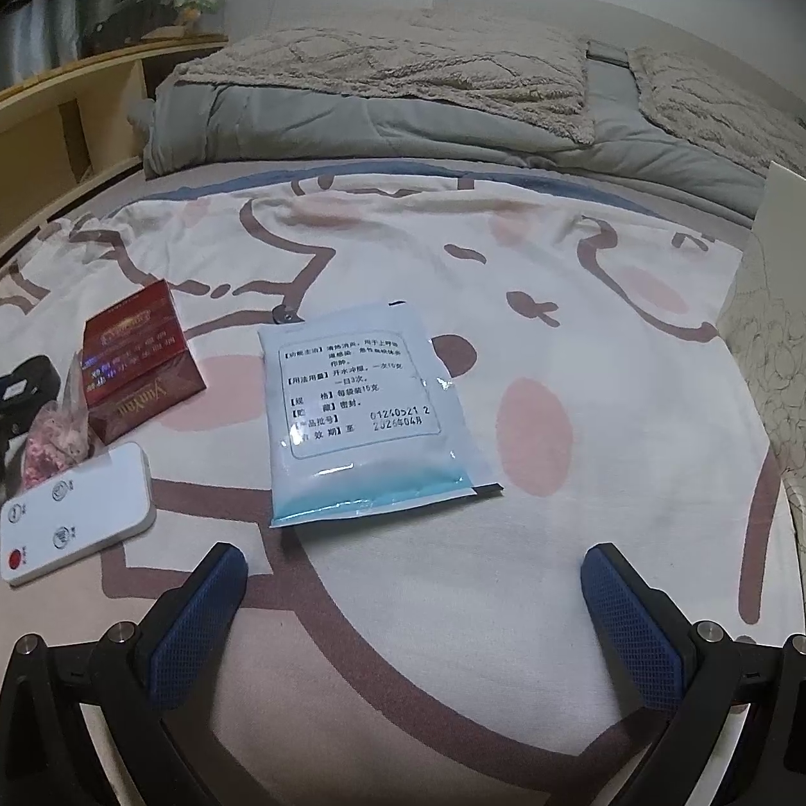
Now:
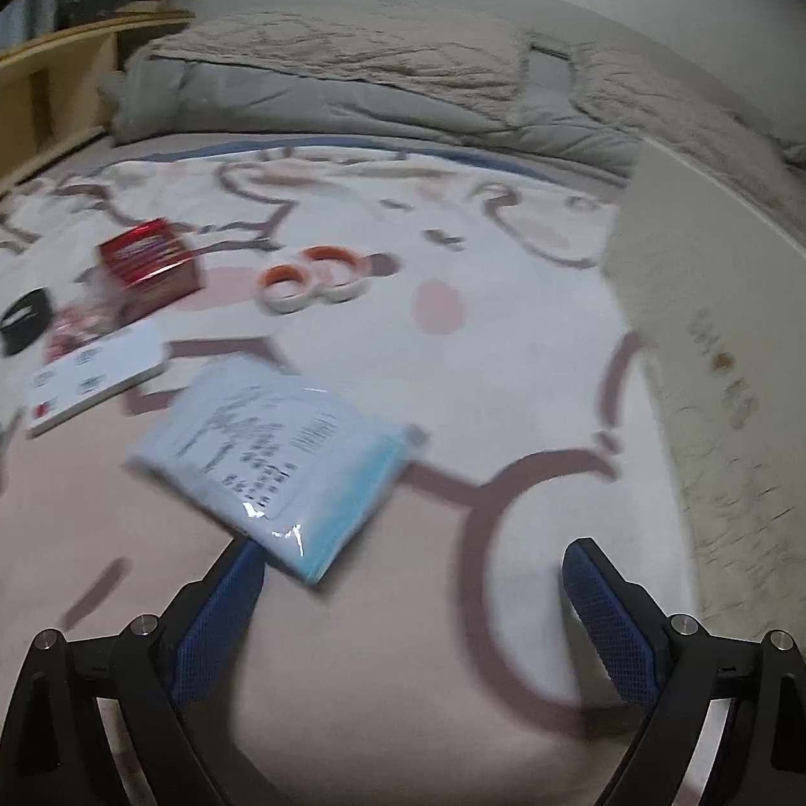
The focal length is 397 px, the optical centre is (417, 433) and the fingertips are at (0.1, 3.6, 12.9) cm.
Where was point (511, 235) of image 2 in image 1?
[619, 295]
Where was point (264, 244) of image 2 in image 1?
[286, 317]
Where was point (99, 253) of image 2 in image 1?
[84, 333]
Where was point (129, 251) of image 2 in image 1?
[116, 334]
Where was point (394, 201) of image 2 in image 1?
[462, 246]
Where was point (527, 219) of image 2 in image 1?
[633, 268]
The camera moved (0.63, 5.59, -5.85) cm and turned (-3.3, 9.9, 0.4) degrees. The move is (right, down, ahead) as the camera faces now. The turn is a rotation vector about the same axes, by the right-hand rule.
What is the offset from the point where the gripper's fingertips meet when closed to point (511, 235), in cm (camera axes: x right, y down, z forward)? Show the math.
Match in image 1: (619, 295)
Lens distortion: too large to triangulate
Estimated depth ≈ 25.5 cm
Right of the camera ≈ 6.8 cm
Down from the camera ≈ -14.2 cm
Offset = (right, down, depth) − fingertips = (6.8, -14.2, 25.5) − (0.1, 3.6, 12.9) = (6.7, -17.8, 12.6) cm
Is that point where the fingertips would close? no
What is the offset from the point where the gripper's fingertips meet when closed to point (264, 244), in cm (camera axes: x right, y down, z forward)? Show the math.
Match in image 1: (286, 317)
Lens distortion: too large to triangulate
Estimated depth ≈ 21.9 cm
Right of the camera ≈ -9.8 cm
Down from the camera ≈ -12.1 cm
Offset = (right, down, depth) − fingertips = (-9.8, -12.1, 21.9) − (0.1, 3.6, 12.9) = (-9.9, -15.7, 9.0) cm
Is that point where the fingertips would close? no
